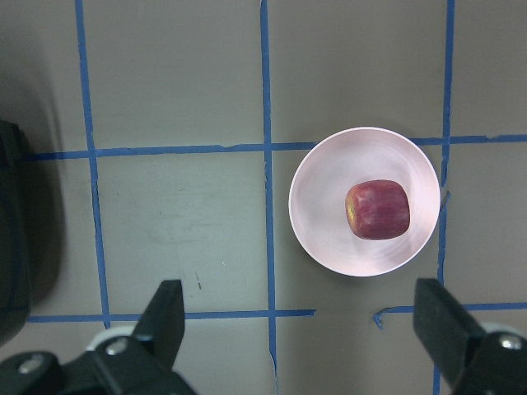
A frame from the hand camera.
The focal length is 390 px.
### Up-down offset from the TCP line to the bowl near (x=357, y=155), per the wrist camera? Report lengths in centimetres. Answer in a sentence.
For the arm to point straight at the bowl, its up/down shift in the gripper's own frame is 1.8 cm up.

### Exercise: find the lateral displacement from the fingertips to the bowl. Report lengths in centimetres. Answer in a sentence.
The TCP must translate sideways to align with the bowl, by 9.6 cm to the right.

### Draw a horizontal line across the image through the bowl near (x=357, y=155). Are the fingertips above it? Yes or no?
No.

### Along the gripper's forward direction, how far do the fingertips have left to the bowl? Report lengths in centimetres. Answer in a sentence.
For the fingertips to be even with the bowl, the arm must advance 36.5 cm.

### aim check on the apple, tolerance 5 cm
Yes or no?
no

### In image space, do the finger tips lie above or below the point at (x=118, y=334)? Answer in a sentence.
In the image, the finger tips are above the point at (x=118, y=334).

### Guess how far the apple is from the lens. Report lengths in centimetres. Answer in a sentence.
In camera coordinates, the apple has a depth of 44.6 cm.

